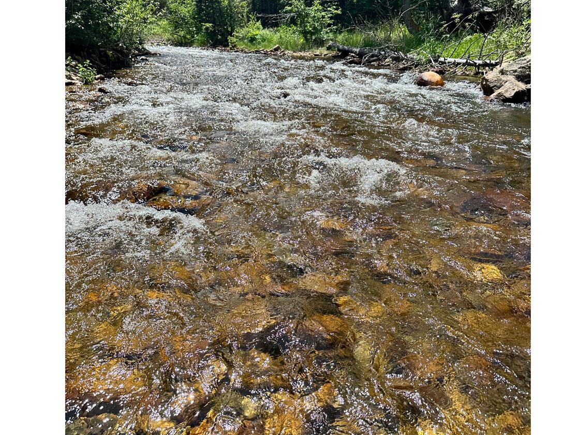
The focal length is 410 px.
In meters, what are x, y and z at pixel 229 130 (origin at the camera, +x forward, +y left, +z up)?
(4.43, 0.64, 0.93)

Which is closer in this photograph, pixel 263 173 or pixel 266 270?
pixel 266 270

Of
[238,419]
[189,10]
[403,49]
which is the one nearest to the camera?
[238,419]

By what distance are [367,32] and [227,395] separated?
14.5 meters

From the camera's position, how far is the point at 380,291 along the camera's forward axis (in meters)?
1.84

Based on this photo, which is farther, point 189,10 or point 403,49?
point 189,10

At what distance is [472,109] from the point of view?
5.66 metres

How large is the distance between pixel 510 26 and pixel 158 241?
33.5 feet

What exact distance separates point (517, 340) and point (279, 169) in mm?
2199

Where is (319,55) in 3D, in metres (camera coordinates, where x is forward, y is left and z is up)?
(14.01, -1.00, 5.50)

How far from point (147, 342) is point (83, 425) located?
36 centimetres

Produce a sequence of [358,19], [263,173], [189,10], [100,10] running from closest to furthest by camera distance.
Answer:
[263,173] < [100,10] < [358,19] < [189,10]

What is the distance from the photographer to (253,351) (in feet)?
4.94

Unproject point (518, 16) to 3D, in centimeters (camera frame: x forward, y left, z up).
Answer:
(972, -543, 476)

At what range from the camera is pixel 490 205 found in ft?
8.97

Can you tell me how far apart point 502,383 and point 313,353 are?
634 millimetres

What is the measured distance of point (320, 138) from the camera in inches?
165

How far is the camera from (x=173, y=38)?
23.0m

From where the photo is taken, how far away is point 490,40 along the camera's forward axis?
9604 mm

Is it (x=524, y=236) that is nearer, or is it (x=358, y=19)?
(x=524, y=236)

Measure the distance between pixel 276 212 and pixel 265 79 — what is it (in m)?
6.06

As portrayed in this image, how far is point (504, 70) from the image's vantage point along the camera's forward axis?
6.83 m

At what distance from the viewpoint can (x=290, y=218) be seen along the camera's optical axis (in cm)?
255
